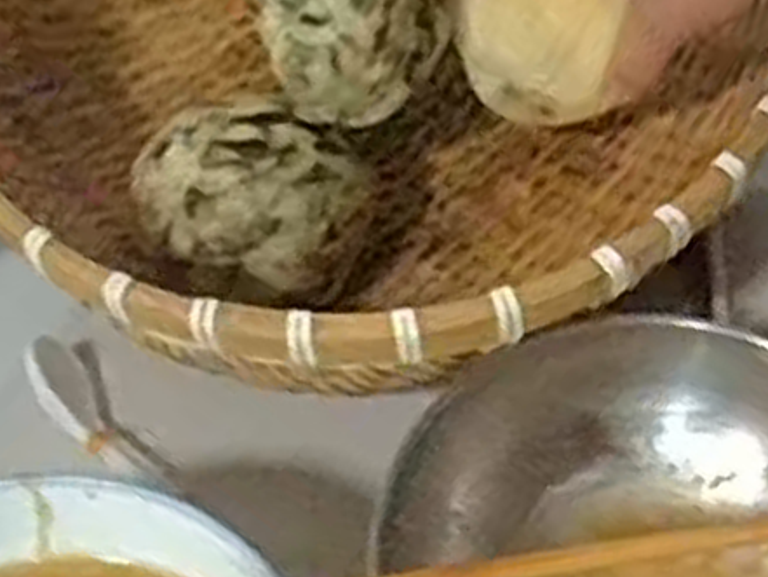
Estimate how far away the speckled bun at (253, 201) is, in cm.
49.0
